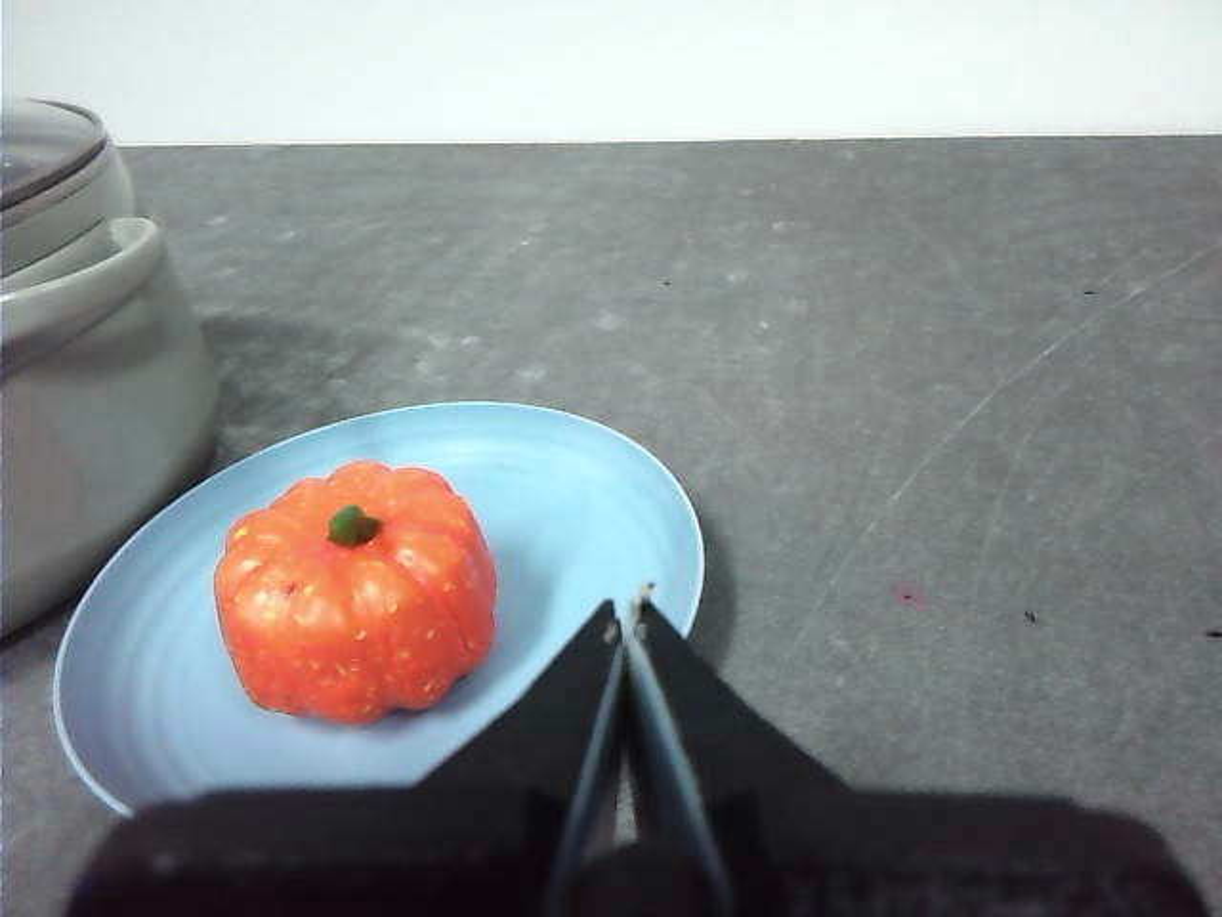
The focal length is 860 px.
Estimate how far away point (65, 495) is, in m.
0.28
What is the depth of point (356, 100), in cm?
80.4
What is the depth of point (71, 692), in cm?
25.1
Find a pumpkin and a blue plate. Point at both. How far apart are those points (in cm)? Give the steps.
Pumpkin: at (354, 583), depth ≈ 23.2 cm
Blue plate: at (583, 514), depth ≈ 32.7 cm
Gap across the image ≈ 5.8 cm
Depth gap = 32.7 - 23.2 = 9.5 cm
Total distance = sqrt(gap across the image^2 + depth gap^2) = sqrt(5.8^2 + 9.5^2) = 11.1 cm
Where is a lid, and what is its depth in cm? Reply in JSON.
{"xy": [48, 138], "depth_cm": 35.7}
